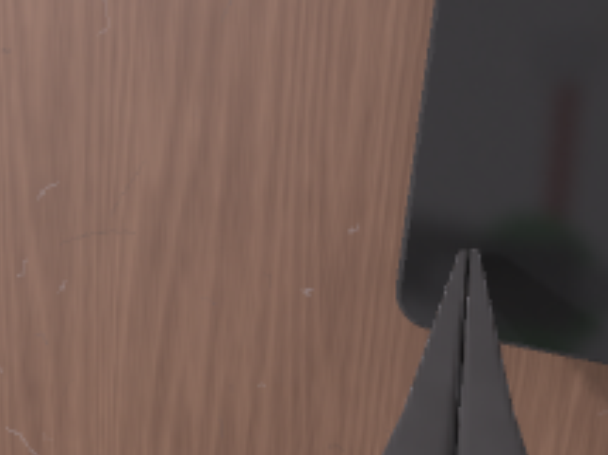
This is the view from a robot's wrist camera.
Can you tell how far the phone seen at (589, 15) is from the camera, in mm?
Answer: 144 millimeters
What's the camera depth reading for the spot at pixel (298, 286), in mm?
Answer: 204 millimeters
The phone seen at (589, 15) is how far from the spot at pixel (298, 286), in mm?
Answer: 115 millimeters
Is it the spot at pixel (425, 145) or the spot at pixel (182, 125) that's farther from the camera?
Answer: The spot at pixel (182, 125)
